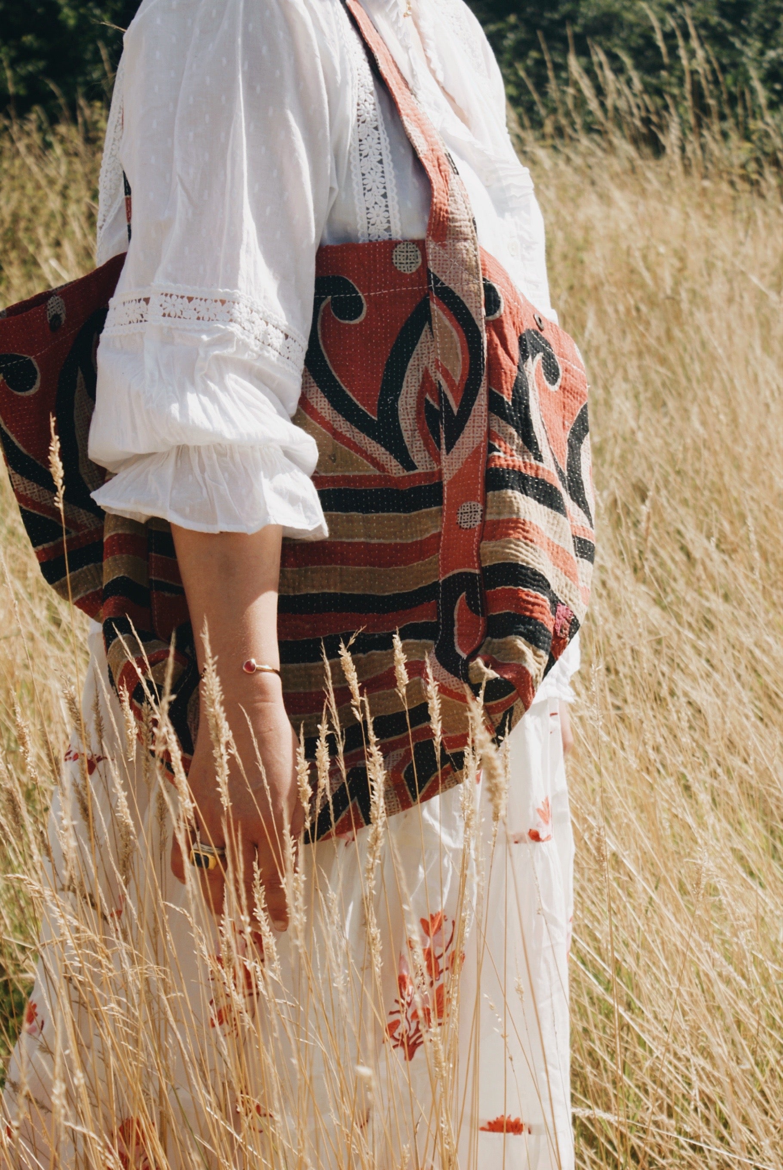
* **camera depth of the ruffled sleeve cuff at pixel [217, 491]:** 104.2 cm.
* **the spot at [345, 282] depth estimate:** 111.3 cm.
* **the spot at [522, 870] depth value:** 119.0 cm.
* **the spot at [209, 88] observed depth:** 104.5 cm.
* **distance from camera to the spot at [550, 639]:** 110.6 cm.
